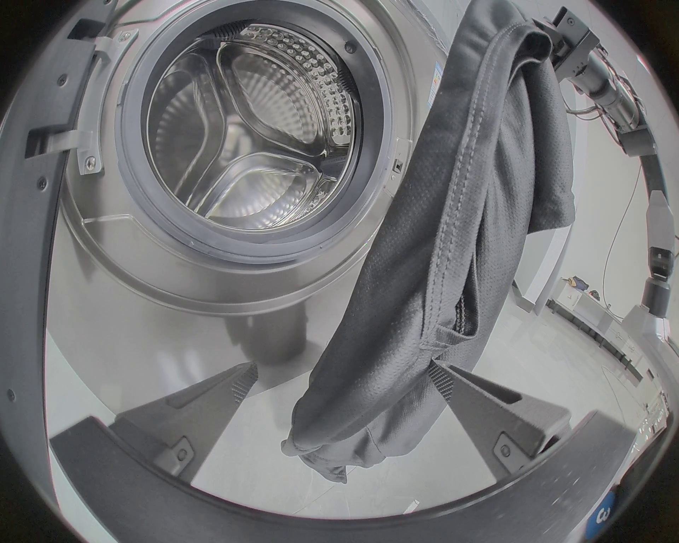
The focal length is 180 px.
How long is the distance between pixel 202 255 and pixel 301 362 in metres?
0.289

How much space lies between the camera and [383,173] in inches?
10.38

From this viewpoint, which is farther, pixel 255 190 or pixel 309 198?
pixel 309 198

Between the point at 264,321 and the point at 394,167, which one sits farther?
the point at 394,167

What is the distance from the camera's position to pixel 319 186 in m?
0.521

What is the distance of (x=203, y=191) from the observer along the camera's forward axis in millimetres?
337

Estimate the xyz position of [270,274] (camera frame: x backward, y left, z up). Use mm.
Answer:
(-218, 84, -5)

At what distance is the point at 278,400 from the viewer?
1.074 feet

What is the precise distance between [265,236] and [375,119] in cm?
24.3

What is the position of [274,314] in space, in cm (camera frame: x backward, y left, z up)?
(-24.5, 9.1, -6.3)

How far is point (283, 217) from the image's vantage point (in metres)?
0.501

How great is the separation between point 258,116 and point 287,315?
43.7 cm

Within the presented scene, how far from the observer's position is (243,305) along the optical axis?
20.8cm

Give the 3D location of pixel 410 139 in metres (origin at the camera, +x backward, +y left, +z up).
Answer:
(-0.268, -0.124, 0.229)

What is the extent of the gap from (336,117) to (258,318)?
518 mm

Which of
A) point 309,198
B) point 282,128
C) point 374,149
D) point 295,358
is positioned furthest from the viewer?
point 309,198

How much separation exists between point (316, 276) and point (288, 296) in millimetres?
51

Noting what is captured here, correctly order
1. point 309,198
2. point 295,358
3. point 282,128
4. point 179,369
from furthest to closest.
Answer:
point 309,198 > point 282,128 > point 295,358 > point 179,369

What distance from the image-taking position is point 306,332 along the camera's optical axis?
12.32 inches

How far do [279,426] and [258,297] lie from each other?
27.3 centimetres

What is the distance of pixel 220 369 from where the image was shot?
221 millimetres

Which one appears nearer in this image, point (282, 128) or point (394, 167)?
point (394, 167)

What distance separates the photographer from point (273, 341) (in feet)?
0.879
